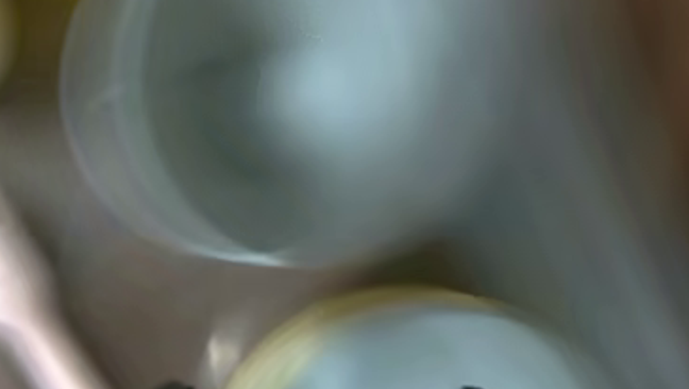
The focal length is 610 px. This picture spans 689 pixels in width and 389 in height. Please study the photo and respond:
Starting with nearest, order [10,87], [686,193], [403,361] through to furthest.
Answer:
[10,87]
[403,361]
[686,193]

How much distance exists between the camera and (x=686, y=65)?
0.255 metres

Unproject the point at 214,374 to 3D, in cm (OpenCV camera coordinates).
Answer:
(-4.7, 6.5, 21.7)

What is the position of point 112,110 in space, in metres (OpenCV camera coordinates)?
(-0.076, -0.027, 0.197)

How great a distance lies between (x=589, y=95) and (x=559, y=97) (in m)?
0.013

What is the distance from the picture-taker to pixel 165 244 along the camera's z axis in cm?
20.7

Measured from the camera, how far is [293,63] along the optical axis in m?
0.211

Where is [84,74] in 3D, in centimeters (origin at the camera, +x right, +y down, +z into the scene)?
(-8.4, -3.9, 19.4)

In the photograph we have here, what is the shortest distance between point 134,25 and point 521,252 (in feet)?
0.542

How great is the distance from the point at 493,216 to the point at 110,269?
0.142 meters

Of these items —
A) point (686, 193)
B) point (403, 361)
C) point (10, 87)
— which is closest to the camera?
point (10, 87)

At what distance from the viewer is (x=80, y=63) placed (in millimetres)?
193

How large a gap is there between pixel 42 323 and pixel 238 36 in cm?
11.7

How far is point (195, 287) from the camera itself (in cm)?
21.2

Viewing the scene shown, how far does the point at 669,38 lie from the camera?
25.1 centimetres

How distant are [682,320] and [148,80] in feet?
0.794

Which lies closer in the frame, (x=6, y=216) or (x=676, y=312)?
(x=6, y=216)

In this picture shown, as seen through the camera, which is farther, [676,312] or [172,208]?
[676,312]

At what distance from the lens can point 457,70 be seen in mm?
228

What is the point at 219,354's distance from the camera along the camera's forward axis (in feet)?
0.711

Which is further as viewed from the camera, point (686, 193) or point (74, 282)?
point (686, 193)

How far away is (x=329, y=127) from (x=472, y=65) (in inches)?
2.33

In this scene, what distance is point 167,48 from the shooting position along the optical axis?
0.200 m
